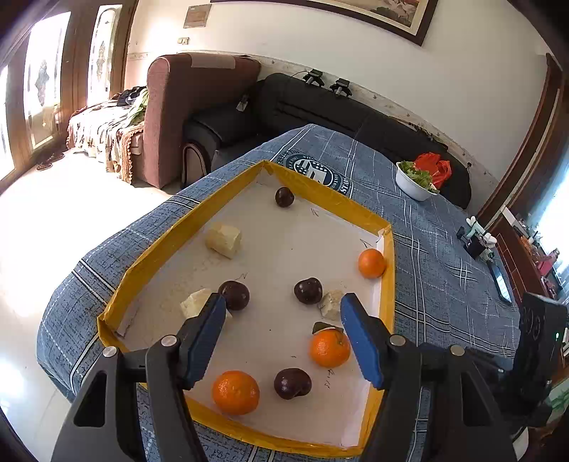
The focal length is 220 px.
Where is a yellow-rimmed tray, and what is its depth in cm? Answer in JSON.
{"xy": [346, 217], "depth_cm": 33.8}
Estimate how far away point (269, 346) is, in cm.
17.9
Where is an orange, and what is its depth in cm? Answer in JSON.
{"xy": [234, 390], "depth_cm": 12.1}
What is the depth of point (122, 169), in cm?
122.9
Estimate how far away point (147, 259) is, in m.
0.161
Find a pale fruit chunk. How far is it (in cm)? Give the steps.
Position in the image: (222, 238)
Edges: (217, 251), (230, 225)
Apparent size = sqrt((230 - 217)^2 + (251 - 225)^2) = 29 px
True size: about 3.0 cm
Depth = focal length * true size / apparent size = 220 * 3.0 / 29 = 22.8 cm
